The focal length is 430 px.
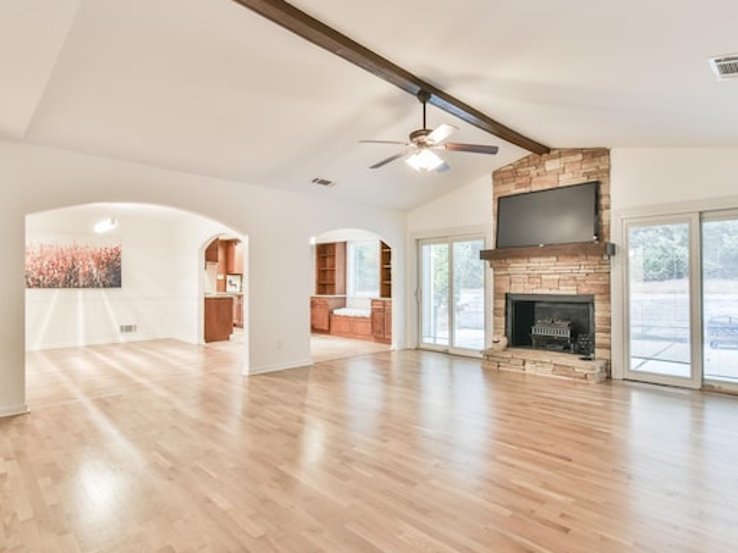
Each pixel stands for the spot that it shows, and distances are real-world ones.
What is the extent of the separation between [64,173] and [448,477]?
485 cm

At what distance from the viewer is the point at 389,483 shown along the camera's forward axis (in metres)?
2.82

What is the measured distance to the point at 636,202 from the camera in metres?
5.65

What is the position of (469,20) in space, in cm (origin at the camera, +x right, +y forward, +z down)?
(69, 293, -175)

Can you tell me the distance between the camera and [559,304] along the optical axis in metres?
6.58

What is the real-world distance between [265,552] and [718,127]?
539 centimetres

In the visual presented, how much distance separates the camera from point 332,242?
11.6 meters

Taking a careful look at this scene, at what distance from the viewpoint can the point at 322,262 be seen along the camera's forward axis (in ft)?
39.3

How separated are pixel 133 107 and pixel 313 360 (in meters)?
4.63

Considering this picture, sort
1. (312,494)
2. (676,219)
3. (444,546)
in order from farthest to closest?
(676,219)
(312,494)
(444,546)

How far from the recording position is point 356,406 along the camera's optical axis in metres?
4.58

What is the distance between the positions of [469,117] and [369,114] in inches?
43.3

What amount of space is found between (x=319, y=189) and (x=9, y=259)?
391cm

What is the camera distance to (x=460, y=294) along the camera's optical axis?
25.4ft

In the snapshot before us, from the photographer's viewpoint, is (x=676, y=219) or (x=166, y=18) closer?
(x=166, y=18)

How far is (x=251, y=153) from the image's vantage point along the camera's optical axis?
5.28 m

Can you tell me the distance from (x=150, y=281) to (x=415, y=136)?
807 cm

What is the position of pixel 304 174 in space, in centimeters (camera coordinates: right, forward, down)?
(-91, 615, -145)

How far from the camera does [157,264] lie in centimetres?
992

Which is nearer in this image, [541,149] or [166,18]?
[166,18]

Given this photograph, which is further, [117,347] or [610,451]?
[117,347]

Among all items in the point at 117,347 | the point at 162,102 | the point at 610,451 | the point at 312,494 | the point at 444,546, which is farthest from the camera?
the point at 117,347

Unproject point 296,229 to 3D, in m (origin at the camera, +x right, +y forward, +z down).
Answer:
(-1.14, 6.77, -0.74)
